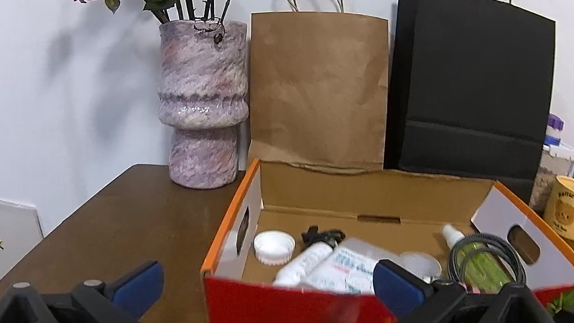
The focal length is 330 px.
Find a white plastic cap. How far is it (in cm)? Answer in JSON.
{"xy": [274, 246], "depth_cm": 32.4}
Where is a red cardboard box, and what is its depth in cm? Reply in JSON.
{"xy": [397, 210], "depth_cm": 40.4}
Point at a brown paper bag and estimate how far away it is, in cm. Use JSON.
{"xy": [318, 93], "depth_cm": 45.3}
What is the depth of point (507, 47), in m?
0.35
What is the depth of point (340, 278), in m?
0.24
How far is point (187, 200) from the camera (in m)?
0.45
